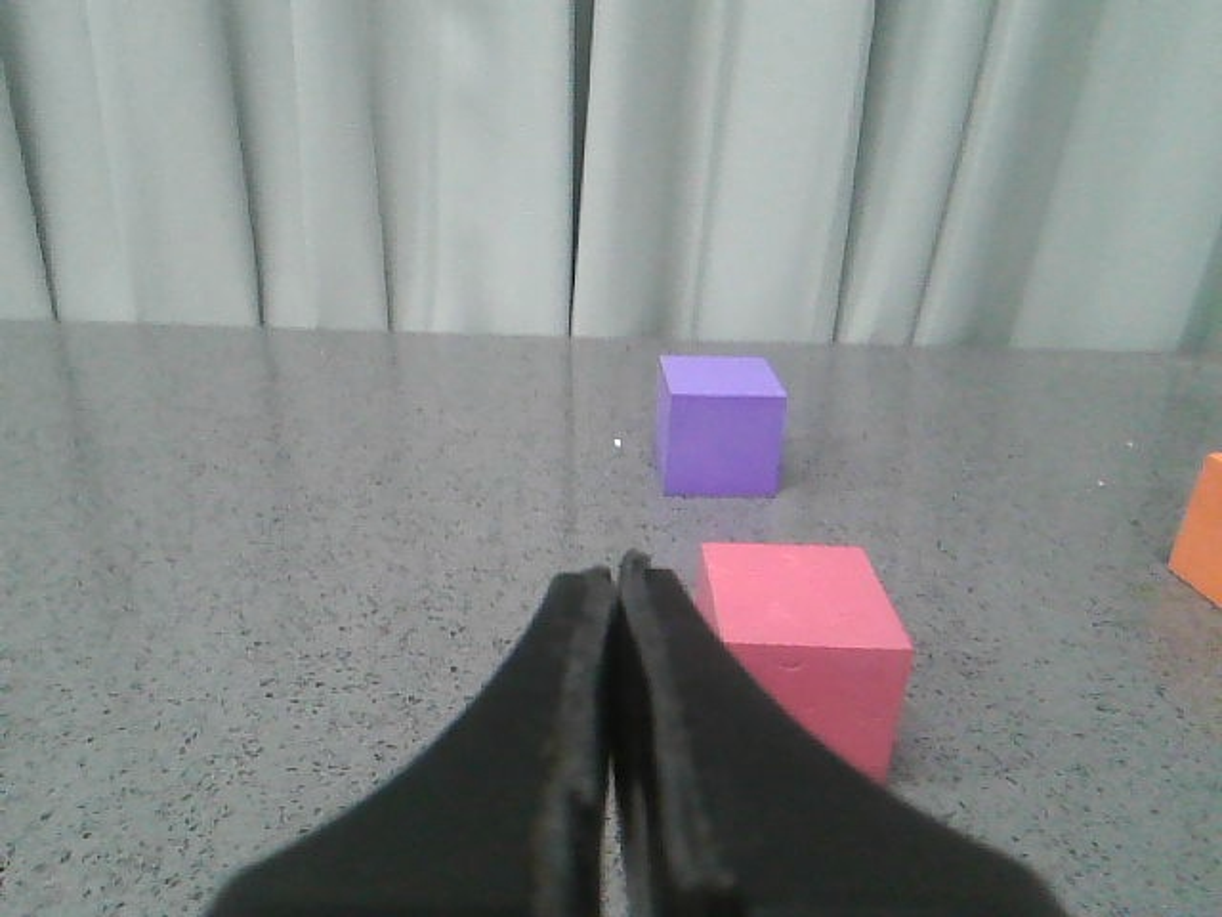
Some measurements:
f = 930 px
breadth of the purple cube seen at (718, 402)	7 centimeters.
depth reading for the orange cube seen at (1194, 549)	44 centimeters.
real distance the orange cube seen at (1194, 549) to the purple cube seen at (718, 402)	23 centimeters.
